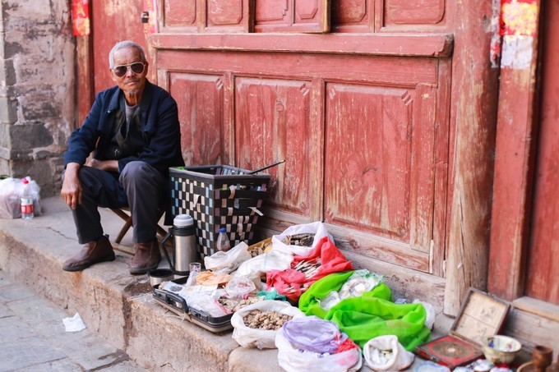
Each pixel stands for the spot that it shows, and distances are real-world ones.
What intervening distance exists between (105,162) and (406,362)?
9.44ft

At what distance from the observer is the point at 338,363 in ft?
11.7

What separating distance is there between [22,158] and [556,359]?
569 centimetres

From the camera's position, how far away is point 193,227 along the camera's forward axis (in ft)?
16.8

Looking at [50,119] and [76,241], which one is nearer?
[76,241]

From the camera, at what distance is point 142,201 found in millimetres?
5105

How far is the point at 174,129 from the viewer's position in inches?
214

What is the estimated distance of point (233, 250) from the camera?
4.91m

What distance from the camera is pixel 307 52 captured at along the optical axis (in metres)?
4.82

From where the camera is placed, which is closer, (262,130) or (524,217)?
(524,217)

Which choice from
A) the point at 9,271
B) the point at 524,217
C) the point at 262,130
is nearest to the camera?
the point at 524,217

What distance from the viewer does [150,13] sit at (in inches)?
251

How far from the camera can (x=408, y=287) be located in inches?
171

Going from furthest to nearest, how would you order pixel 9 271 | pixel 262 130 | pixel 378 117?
pixel 9 271 → pixel 262 130 → pixel 378 117

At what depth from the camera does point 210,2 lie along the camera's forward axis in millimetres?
5691

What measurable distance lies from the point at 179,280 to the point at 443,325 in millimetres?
1744

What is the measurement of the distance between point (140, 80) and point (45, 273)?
1.74 metres

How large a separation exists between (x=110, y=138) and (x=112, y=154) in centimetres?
13

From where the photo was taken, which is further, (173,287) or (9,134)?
(9,134)

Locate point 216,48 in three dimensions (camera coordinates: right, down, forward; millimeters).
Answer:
(-460, -1011, 5508)

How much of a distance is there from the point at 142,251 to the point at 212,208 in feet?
2.13

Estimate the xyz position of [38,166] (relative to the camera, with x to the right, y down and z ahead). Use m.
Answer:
(-2.45, -0.20, 7.64)

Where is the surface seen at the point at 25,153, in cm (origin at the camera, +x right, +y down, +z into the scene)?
(-254, -32, 751)
